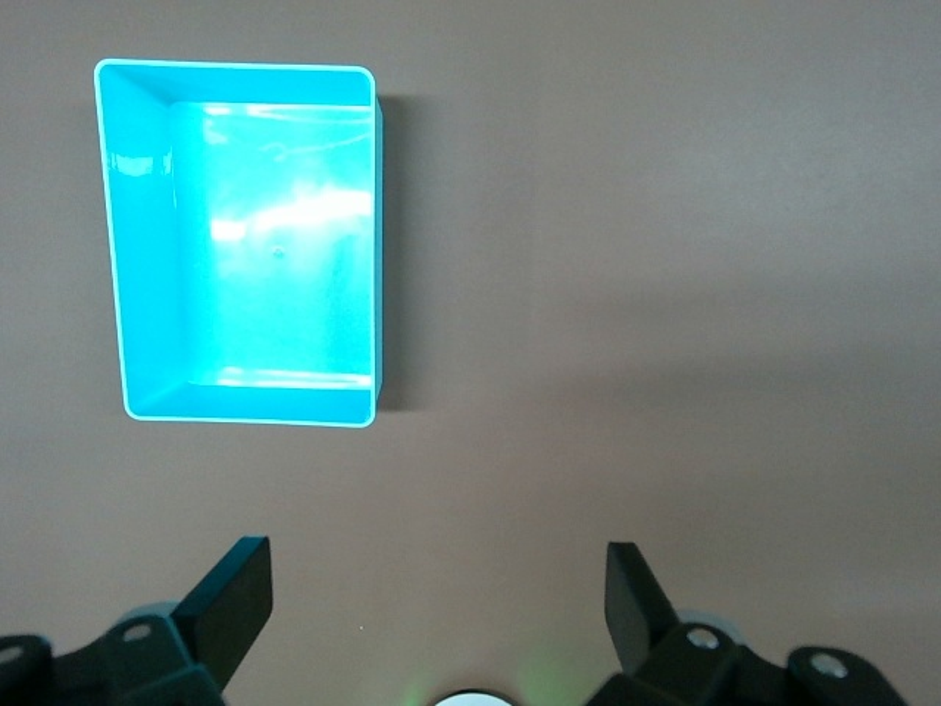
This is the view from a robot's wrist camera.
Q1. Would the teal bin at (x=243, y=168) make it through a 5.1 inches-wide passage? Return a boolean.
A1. False

